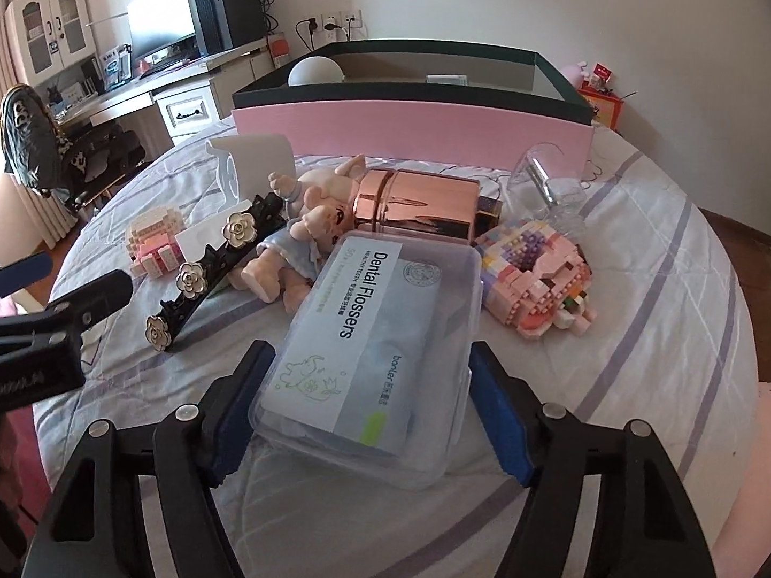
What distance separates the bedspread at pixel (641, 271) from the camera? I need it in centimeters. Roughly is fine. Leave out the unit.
14
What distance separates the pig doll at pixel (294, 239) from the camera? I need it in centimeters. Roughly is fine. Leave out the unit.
13
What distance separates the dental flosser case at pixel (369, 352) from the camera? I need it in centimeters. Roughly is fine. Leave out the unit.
10
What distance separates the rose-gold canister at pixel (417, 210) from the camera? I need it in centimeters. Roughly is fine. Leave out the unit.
14
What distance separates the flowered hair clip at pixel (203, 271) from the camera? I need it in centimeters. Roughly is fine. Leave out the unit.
13
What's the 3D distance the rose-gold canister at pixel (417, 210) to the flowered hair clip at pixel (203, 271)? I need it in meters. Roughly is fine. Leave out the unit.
0.09
